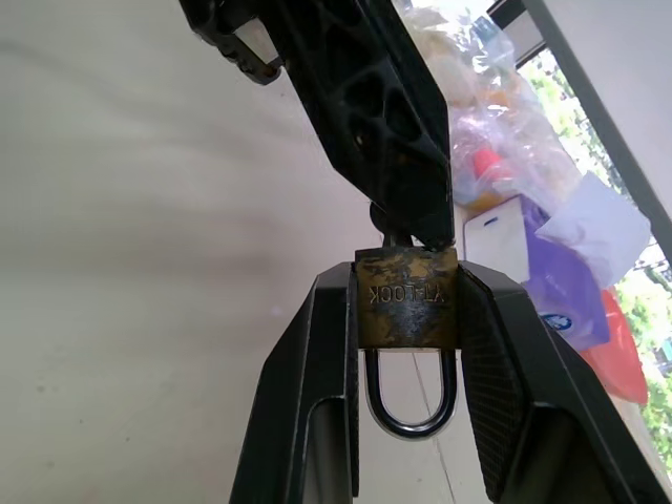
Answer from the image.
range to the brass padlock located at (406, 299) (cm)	9.1
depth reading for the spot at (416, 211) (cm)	9.5
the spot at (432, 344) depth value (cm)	8.8
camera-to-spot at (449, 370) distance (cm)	9.1
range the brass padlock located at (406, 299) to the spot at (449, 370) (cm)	1.8
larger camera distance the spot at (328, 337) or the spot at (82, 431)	spot at (82, 431)
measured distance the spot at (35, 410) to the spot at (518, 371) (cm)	15.1
